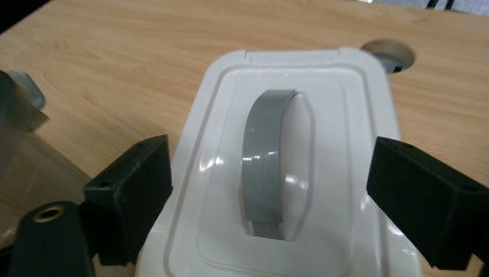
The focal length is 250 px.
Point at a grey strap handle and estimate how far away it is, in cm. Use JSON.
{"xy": [262, 181], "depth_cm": 15.0}
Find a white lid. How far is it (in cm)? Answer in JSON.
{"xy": [344, 241], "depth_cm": 15.7}
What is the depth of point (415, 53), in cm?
23.7
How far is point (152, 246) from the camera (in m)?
0.168
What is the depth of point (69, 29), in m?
0.376
